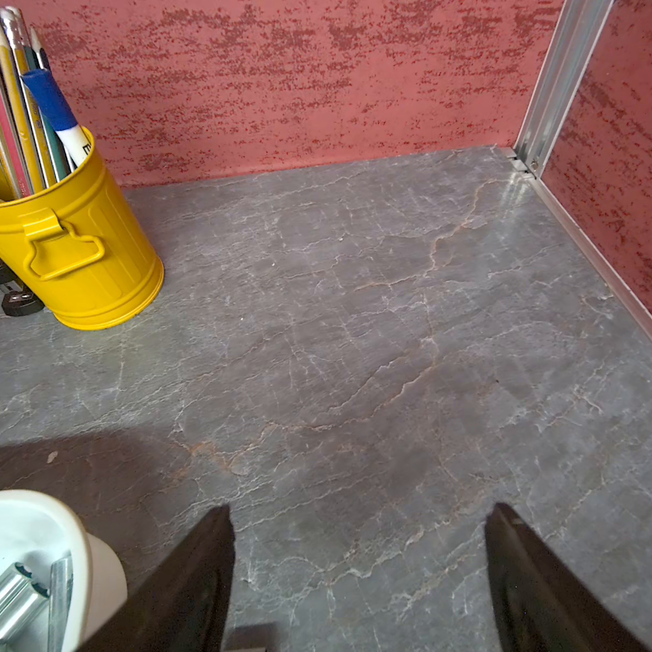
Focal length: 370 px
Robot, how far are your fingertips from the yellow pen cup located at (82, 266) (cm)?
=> About 26.1 cm straight-line.
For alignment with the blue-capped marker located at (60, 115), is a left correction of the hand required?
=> yes
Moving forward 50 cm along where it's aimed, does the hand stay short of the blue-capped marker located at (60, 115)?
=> no
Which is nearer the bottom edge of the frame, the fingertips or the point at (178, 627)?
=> The point at (178, 627) is closer to the bottom edge than the fingertips.
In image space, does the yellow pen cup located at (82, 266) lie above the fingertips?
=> Yes.
